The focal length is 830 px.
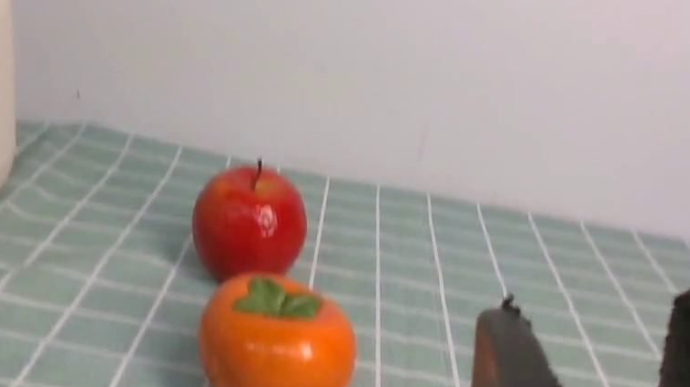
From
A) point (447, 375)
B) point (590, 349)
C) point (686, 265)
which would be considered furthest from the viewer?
point (686, 265)

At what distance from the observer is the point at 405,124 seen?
2.584 ft

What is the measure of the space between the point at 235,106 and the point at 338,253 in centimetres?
21.8

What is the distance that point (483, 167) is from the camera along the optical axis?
798mm

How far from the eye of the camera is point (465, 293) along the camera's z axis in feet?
2.039

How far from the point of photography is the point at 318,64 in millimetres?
770

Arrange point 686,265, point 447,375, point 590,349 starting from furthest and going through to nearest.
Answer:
point 686,265 > point 590,349 > point 447,375

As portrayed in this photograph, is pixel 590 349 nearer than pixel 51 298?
No

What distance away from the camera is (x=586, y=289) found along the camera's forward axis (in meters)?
0.659

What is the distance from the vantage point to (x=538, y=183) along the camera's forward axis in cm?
80.0

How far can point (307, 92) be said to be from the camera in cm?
78.2

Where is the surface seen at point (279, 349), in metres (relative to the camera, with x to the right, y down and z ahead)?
(-0.032, 0.077, 0.409)

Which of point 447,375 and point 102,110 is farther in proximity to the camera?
point 102,110

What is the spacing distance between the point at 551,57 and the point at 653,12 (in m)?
0.090

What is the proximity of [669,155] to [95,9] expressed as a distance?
0.544 m

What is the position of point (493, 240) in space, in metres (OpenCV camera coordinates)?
(0.126, 0.040, 0.726)

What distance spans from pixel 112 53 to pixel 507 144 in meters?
0.383

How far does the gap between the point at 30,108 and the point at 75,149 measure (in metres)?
0.088

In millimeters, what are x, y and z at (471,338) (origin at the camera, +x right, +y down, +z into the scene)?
(82, 95, 557)

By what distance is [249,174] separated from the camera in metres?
0.566

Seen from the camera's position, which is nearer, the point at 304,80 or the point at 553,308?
the point at 553,308

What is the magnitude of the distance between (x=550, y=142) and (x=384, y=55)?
0.567 feet

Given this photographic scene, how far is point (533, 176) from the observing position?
0.798 metres
